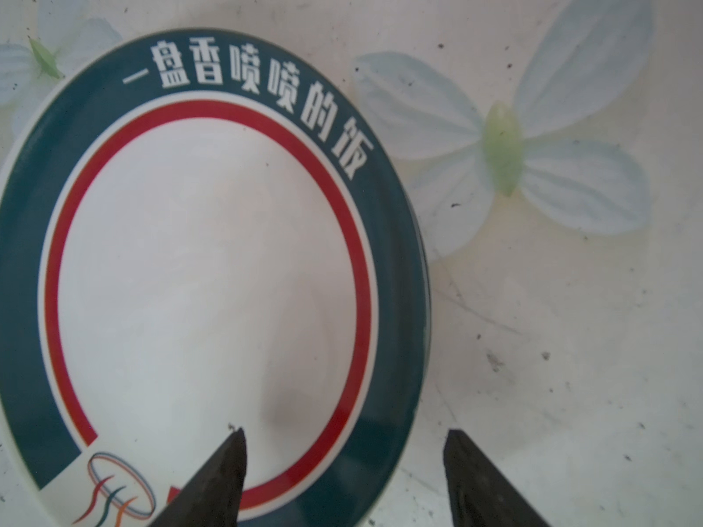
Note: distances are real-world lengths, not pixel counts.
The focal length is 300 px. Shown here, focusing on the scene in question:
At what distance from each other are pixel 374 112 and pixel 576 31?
7.3 cm

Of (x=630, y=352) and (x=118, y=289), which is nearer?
(x=630, y=352)

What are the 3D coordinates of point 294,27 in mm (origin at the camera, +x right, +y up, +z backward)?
(-25, 95, -133)

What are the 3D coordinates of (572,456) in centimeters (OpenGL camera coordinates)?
(7.8, -6.4, -10.3)

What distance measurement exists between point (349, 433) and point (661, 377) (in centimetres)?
10.5

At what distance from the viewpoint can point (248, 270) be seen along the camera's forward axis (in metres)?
0.112

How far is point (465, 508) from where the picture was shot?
0.077m

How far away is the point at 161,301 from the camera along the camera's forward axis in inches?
4.69

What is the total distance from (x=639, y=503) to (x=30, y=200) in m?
0.248

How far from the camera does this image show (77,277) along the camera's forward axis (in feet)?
0.398

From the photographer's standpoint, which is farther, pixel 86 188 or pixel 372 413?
pixel 86 188

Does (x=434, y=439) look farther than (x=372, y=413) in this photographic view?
Yes

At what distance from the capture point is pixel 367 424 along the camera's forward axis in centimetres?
8.9

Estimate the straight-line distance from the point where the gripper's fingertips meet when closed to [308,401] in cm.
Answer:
1.9

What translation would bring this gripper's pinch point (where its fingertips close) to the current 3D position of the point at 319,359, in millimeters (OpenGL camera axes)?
(-9, 23, -11)

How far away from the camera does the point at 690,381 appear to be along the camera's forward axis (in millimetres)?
97

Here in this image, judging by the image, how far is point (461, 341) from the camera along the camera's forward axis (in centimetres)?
11.2

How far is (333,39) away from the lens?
0.129m

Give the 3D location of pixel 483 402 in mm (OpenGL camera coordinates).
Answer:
(49, -49, -110)

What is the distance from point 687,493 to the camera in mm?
95

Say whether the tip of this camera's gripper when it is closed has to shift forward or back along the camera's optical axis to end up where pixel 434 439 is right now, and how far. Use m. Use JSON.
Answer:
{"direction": "forward", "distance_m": 0.021}

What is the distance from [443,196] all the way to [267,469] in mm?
114

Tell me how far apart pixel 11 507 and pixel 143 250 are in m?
0.184

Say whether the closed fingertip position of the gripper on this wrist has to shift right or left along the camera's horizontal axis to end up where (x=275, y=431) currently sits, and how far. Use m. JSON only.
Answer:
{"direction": "left", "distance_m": 0.025}

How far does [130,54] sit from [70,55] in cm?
9.8
